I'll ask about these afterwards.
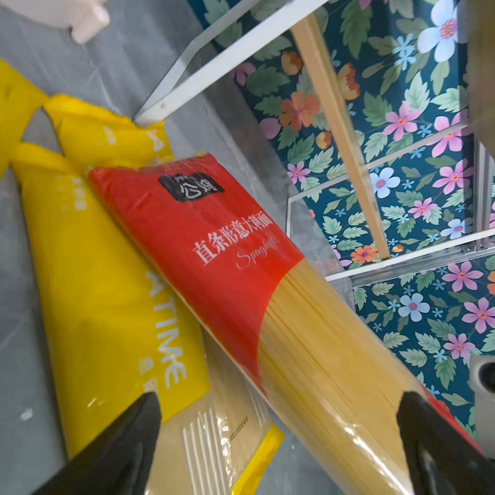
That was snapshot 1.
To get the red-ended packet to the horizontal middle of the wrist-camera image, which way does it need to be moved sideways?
left

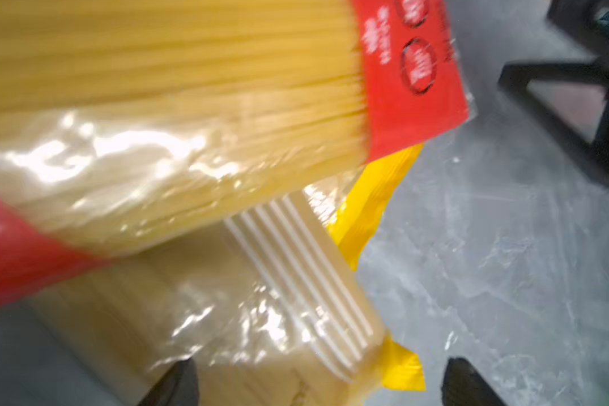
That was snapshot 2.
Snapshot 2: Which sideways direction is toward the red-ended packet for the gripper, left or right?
left

